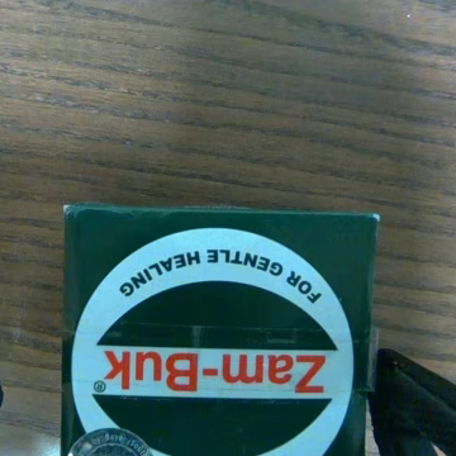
[INFO] the dark green Zam-Buk box at pixel (217, 299) lateral displacement (centimeters; positive means right): 1
[INFO] camera depth of the dark green Zam-Buk box at pixel (217, 299) (centimeters): 8
